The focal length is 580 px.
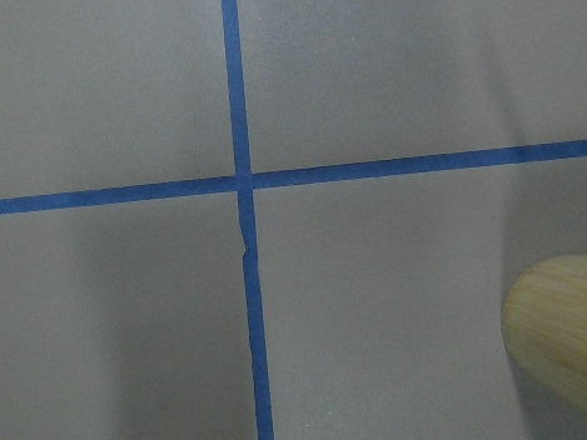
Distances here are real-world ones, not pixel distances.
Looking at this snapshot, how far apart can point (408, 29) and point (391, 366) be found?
8.25 inches

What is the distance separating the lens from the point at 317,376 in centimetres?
36.4

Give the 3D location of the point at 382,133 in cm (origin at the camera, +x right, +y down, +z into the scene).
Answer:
(5.5, -5.4, 36.3)

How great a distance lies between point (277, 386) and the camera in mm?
365

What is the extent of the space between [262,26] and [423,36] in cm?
10.1

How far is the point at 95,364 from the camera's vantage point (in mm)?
371

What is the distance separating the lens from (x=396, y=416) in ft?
1.186

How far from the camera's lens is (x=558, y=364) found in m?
0.275

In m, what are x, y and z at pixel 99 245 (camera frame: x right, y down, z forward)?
(-0.126, 0.017, 0.371)

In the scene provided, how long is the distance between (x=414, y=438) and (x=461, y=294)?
93 mm

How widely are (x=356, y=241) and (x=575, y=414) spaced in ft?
0.540

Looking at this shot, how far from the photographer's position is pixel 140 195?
0.371m

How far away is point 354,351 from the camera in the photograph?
0.363m

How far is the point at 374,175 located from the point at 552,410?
176mm

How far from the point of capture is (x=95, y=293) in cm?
37.1

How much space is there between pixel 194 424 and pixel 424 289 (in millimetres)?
168

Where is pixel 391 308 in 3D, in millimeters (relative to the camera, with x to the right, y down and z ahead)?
(60, 54, 362)

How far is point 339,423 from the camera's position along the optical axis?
0.363 metres
